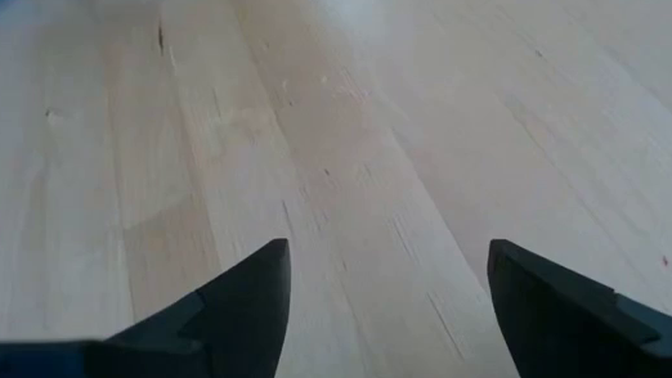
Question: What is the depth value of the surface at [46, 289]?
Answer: Close to 21.0 cm.

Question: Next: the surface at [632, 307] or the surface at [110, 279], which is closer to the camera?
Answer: Looks like the surface at [632, 307].

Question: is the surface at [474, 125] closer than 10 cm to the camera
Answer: nope

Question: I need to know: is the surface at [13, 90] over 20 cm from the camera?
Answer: yep

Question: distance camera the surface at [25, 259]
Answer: The surface at [25, 259] sits about 22.4 cm away.

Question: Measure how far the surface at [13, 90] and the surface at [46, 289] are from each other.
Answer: Straight line: 16.9 cm.

